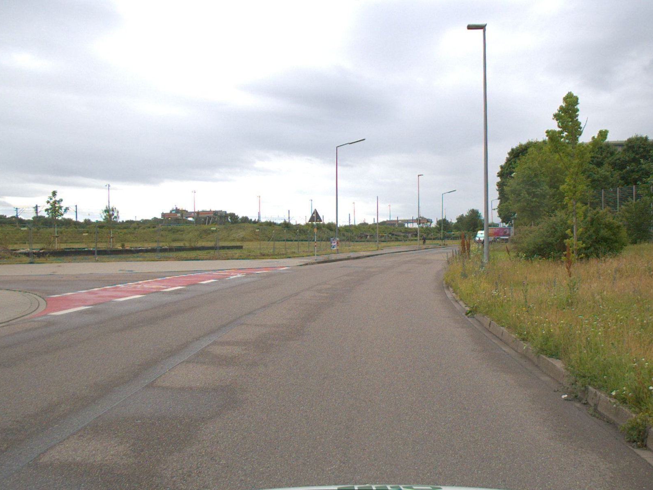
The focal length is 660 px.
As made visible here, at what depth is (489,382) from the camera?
6.60 m

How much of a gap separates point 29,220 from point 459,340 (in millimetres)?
32321

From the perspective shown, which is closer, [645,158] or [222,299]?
[222,299]

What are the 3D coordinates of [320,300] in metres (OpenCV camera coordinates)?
(-0.14, 1.16, 14.58)

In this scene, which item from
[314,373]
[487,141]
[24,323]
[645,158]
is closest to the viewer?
[314,373]

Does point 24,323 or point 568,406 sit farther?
point 24,323

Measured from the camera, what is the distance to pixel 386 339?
30.0 ft

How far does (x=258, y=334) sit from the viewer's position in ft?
31.6

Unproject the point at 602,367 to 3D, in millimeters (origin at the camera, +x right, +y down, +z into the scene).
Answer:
(2555, 1078, 6003)

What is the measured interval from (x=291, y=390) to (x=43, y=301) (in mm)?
10183

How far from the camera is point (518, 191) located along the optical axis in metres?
52.3

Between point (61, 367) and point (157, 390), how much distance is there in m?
1.76

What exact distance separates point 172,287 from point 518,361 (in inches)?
487

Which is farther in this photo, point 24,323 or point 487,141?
point 487,141

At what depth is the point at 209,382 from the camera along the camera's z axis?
21.3ft

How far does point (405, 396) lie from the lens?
5971 millimetres

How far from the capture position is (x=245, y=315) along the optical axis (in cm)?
1199

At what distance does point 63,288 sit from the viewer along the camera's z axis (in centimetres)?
1817

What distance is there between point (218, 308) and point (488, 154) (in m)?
12.2

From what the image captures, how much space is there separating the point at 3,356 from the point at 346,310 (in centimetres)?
634

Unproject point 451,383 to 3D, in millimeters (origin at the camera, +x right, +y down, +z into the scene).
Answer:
(1241, 1308, 6498)

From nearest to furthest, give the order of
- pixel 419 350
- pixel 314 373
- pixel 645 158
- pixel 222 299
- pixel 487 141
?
1. pixel 314 373
2. pixel 419 350
3. pixel 222 299
4. pixel 487 141
5. pixel 645 158

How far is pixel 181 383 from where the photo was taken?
21.4ft
